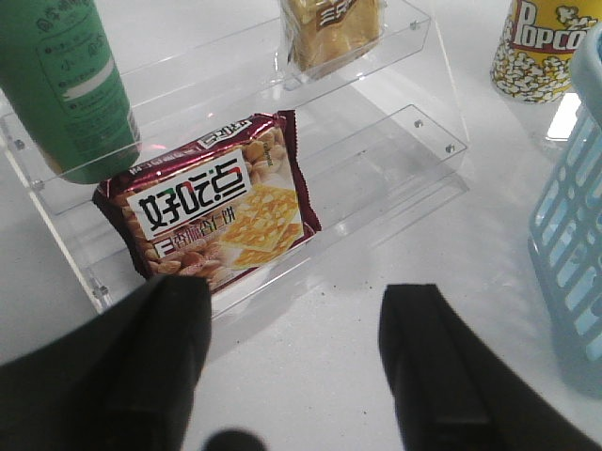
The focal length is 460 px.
point (438,90) minus point (258,411) depth: 8.8 inches
estimated depth of point (32,432): 2.4 inches
sensor-to-point (467,133) distance: 19.8 inches
viewer distance to point (323,365): 13.6 inches
camera-to-point (345,307) distance: 14.8 inches
Euclidean point (32,432)–point (333,28): 13.4 inches
estimated 3D distance, point (467,133) to point (258,411): 13.9 inches
